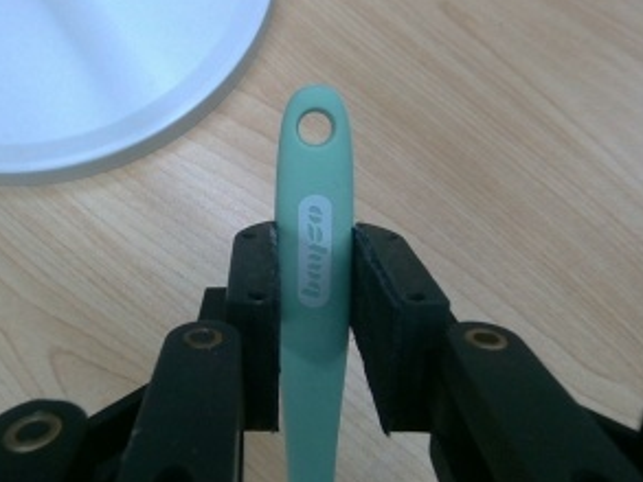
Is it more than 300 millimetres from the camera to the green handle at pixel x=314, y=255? no
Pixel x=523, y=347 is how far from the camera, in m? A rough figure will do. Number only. 0.07
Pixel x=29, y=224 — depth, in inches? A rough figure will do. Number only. 7
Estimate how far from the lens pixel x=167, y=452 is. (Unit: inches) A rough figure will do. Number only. 2
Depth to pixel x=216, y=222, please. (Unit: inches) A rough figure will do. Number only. 7
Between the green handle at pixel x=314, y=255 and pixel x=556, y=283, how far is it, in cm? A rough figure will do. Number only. 14
